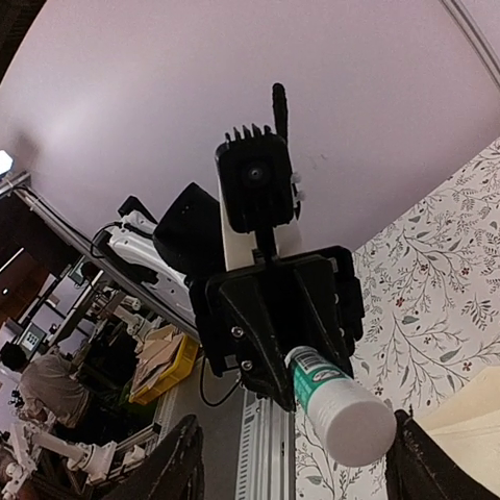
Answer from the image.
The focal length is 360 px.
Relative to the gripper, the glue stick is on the right.
